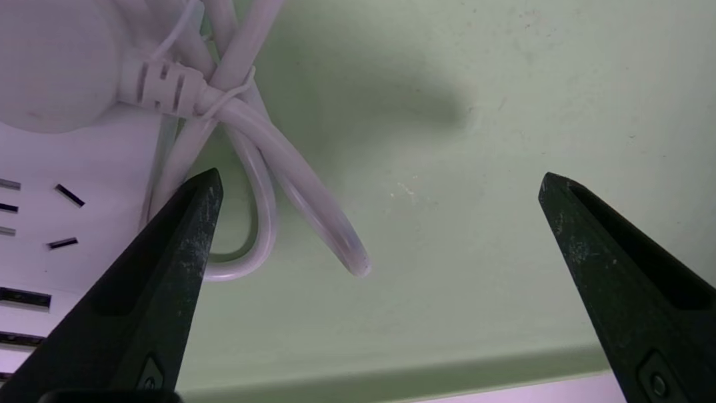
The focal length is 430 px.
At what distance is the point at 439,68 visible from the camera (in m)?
0.14

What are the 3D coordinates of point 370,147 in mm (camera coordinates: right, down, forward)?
(4, -19, 150)

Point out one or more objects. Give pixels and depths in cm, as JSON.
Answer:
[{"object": "strip", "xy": [21, 207], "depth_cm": 10.1}]

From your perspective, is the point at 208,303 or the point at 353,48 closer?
the point at 353,48

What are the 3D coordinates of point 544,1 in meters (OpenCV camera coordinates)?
(0.063, -0.067, 0.145)

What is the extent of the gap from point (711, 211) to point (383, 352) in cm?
16.3

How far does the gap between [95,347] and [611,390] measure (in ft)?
0.83

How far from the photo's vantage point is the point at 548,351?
0.21m

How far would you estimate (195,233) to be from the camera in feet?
0.34

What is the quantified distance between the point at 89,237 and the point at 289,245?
65mm

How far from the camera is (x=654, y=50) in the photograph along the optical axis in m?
0.16

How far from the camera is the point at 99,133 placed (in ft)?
0.32

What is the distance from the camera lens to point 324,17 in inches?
5.13

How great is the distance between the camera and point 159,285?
0.262 feet

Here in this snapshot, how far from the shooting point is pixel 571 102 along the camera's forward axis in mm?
161

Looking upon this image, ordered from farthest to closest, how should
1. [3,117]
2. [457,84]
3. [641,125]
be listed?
[641,125], [457,84], [3,117]

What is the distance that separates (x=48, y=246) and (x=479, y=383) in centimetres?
17.8
